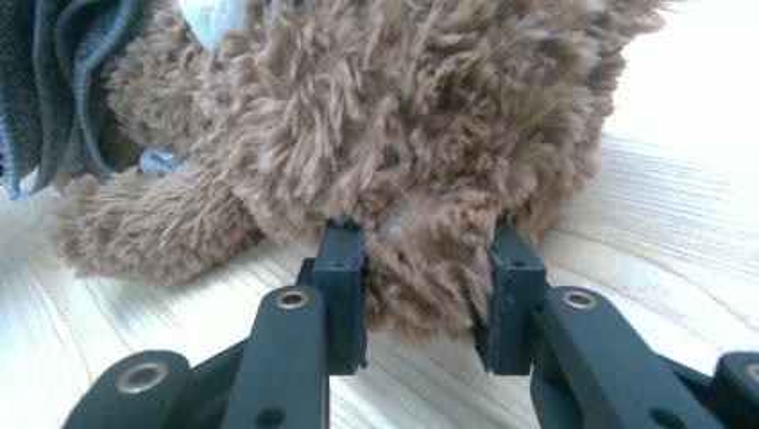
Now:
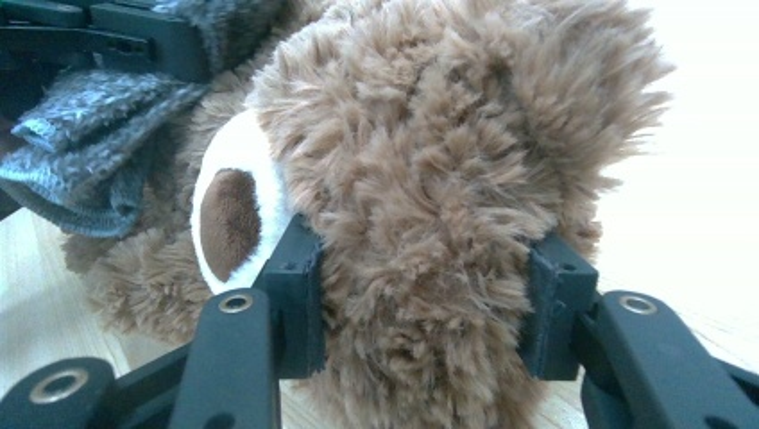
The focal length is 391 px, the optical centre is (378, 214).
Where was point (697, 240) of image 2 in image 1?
[662, 173]
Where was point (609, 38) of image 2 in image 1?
out of view
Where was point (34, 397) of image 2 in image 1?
on the gripper
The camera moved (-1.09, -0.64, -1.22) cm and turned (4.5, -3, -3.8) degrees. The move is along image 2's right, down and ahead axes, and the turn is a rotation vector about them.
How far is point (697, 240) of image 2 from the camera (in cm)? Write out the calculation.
Match in image 1: (662, 173)
Lens distortion: small
Without the rotation = (662, 173) rotated by (-4.5, 3, 3.8) degrees = (695, 223)
Parallax in y = 223 - 240 = -17 px
Pixels from centre = 223 - 214 = 9 px
Depth = (focal length · move down - pixels from centre · move ahead) / parallax = (391 · (-0.64) - 9 · (-1.22)) / (-17) = (-250.24 - (-10.98)) / (-17) = -239.26 / (-17) = 14.1 cm
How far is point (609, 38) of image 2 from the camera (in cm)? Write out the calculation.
Match in image 1: out of view, so can't triangulate
Estimated depth ≈ 7.6 cm
